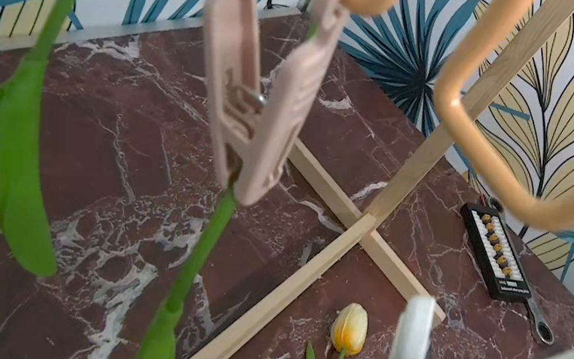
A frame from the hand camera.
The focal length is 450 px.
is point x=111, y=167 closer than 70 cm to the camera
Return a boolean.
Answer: True
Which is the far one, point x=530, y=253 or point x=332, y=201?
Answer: Point x=530, y=253
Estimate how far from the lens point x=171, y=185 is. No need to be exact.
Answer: ~50 cm
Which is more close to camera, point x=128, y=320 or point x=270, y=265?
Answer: Point x=128, y=320
